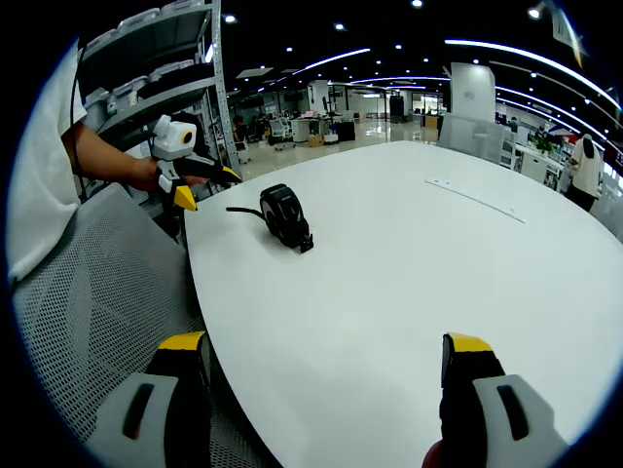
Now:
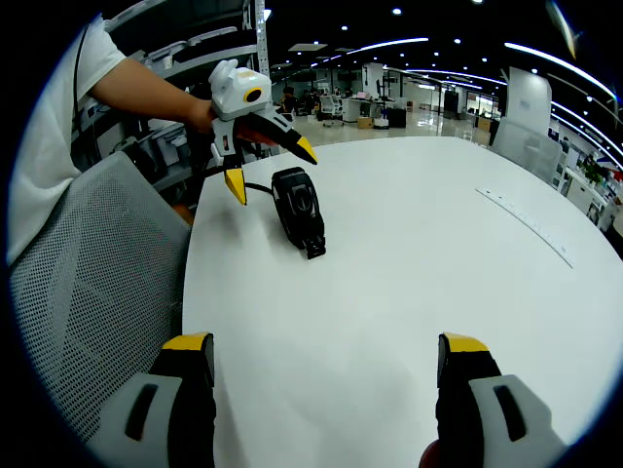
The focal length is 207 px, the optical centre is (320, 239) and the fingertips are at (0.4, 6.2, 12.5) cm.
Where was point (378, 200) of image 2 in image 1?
[344, 204]
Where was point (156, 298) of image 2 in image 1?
[170, 317]
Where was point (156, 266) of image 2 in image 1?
[164, 287]
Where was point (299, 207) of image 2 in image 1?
[289, 212]
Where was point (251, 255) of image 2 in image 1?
[251, 259]
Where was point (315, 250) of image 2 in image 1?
[307, 245]
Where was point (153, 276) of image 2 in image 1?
[163, 296]
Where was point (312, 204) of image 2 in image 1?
[298, 210]
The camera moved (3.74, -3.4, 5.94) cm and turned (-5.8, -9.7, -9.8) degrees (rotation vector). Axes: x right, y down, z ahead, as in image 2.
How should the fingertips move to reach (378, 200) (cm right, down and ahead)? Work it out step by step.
Same point in image 1: (344, 204)
Lens distortion: too large to triangulate
Depth ~ 34.2 cm
Right of the camera ~ 10.0 cm
Down from the camera ~ -6.8 cm
From the fingertips = (right, down, depth) - fingertips = (10.0, -6.8, 34.2) - (0.4, 6.2, 12.5) = (9.6, -13.0, 21.7) cm
Between the fingers? no
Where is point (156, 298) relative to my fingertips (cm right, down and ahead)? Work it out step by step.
Same point in image 1: (170, 317)
Lens distortion: too large to triangulate
Depth ~ 19.2 cm
Right of the camera ~ -20.7 cm
Down from the camera ~ 7.4 cm
From the fingertips = (right, down, depth) - fingertips = (-20.7, 7.4, 19.2) - (0.4, 6.2, 12.5) = (-21.1, 1.2, 6.7) cm
Between the fingers? no
